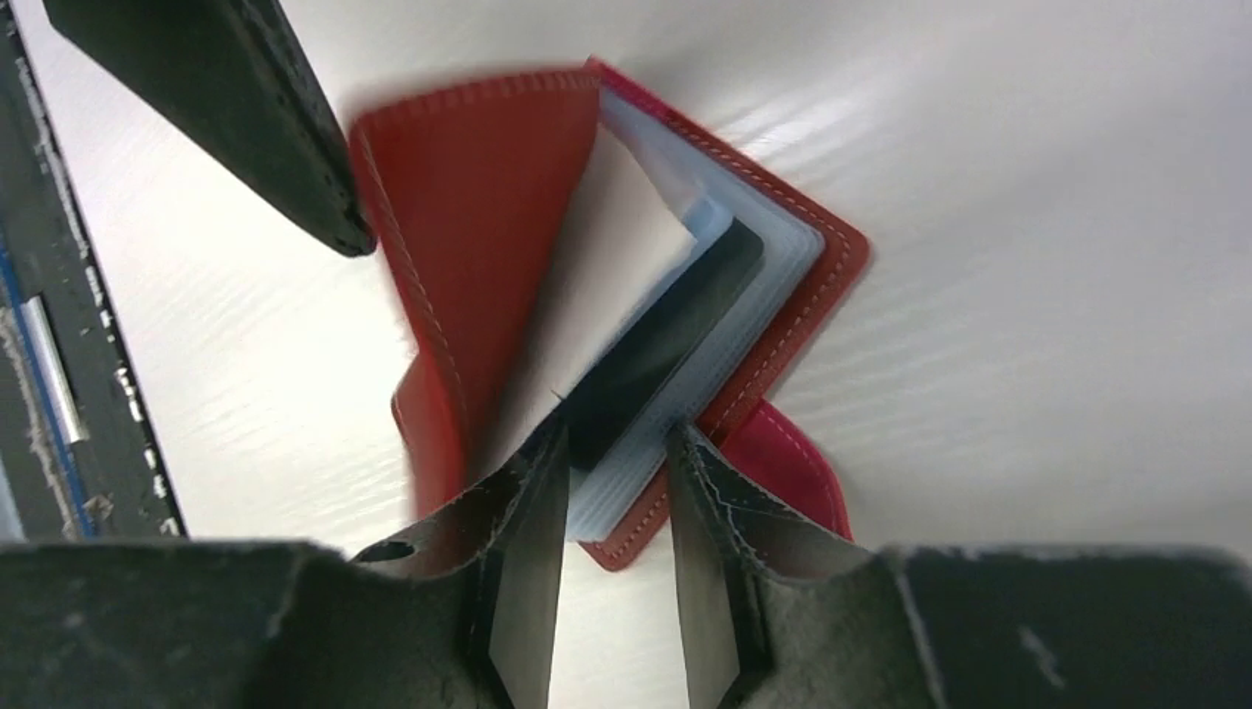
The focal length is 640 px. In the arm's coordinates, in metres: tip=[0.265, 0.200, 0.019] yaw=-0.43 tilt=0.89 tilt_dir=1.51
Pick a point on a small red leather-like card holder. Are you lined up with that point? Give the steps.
Small red leather-like card holder: pixel (473, 192)
Spot straight below the gripper: (615, 428)
Error right in the image ≈ -0.009 m
Error up in the image ≈ 0.049 m
Image right, in the arm's axes = (cos(yaw), sin(yaw)) = (cos(-0.43), sin(-0.43)) = (0.909, -0.417)
Image up, in the arm's axes = (-sin(yaw), cos(yaw)) = (0.417, 0.909)
Move = error right * image right + error up * image up = -0.009 * (0.909, -0.417) + 0.049 * (0.417, 0.909) = (0.012, 0.048) m
New position = tip + move = (0.265, 0.200) + (0.012, 0.048) = (0.277, 0.248) m
Distance to move = sqrt(0.012^2 + 0.048^2) = 0.049 m
Lined up (within 0.02 m)? 0.049 >= 0.02, so no
